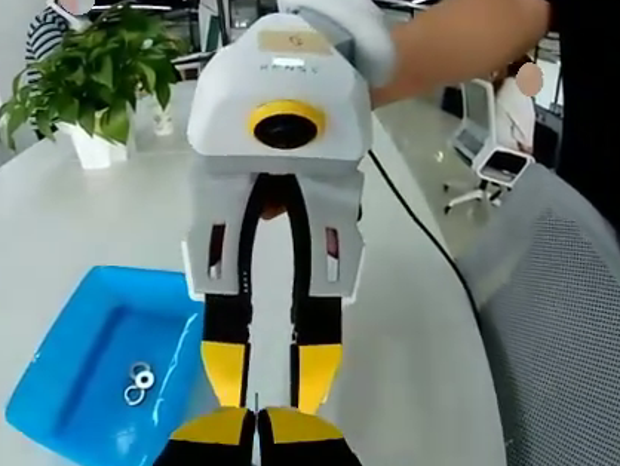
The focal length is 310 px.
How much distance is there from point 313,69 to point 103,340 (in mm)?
274

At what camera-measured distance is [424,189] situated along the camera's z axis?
7.355ft

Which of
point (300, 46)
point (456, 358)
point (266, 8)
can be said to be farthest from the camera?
point (266, 8)

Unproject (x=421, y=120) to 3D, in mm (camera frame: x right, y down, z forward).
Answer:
(1571, -1538, 3932)

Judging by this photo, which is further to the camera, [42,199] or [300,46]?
[42,199]

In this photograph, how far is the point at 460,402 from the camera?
0.214 m

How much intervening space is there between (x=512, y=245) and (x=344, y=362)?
22.3 cm

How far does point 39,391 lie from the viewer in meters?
0.145

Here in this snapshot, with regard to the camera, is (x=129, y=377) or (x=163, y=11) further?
(x=163, y=11)

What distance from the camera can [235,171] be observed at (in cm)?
14.5

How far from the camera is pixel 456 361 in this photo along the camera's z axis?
248 mm

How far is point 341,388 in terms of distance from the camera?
0.733ft

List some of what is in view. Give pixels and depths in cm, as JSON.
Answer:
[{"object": "container", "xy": [92, 362], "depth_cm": 20.5}]

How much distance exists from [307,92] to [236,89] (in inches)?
0.90

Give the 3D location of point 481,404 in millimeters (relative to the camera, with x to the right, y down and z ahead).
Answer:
(155, 138, 212)

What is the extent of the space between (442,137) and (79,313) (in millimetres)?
3926

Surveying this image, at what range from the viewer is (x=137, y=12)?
42.8 centimetres

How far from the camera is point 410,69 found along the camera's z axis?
20.5cm
